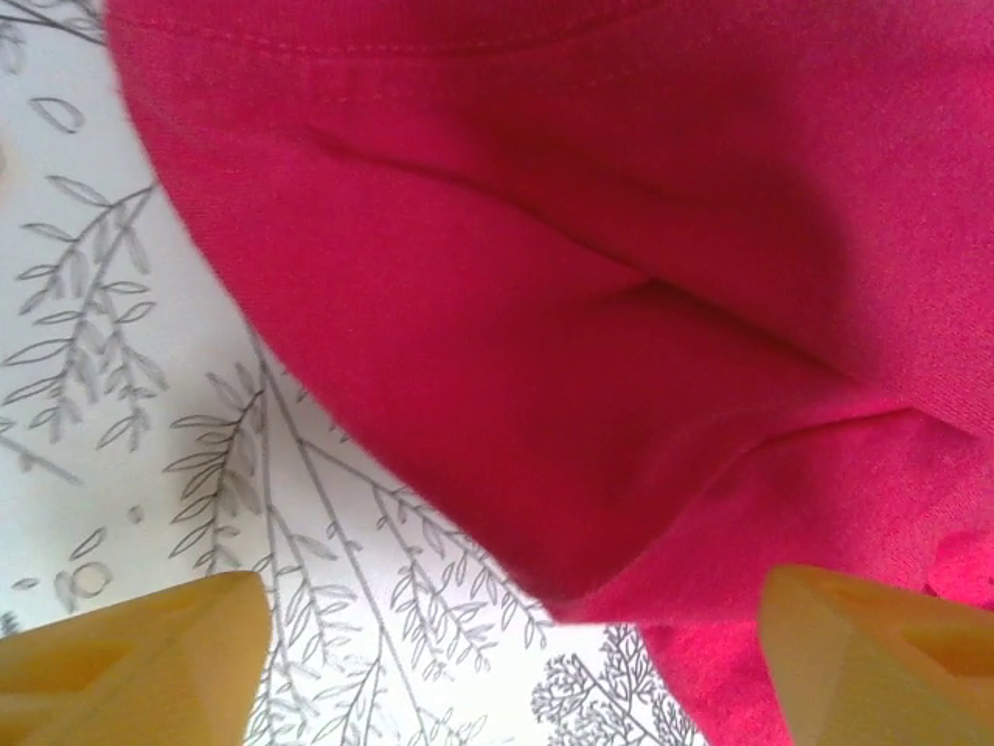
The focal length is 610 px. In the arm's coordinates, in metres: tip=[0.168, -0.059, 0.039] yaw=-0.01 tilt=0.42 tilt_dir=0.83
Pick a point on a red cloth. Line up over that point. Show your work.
Red cloth: pixel (632, 271)
Spot straight below the gripper: (500, 573)
Error right in the image: about 0.025 m
Error up in the image: about 0.049 m
Image right, in the arm's axes = (cos(yaw), sin(yaw)) = (cos(-0.01), sin(-0.01)) = (1.000, -0.010)
Image up, in the arm's axes = (-sin(yaw), cos(yaw)) = (0.010, 1.000)
Move = error right * image right + error up * image up = 0.025 * (1.000, -0.010) + 0.049 * (0.010, 1.000) = (0.025, 0.049) m
Goal = tip + move = (0.168, -0.059) + (0.025, 0.049) = (0.193, -0.010) m
Distance to move = sqrt(0.025^2 + 0.049^2) = 0.055 m
Lined up to begin with (within 0.02 m)? 0.055 >= 0.02, so no
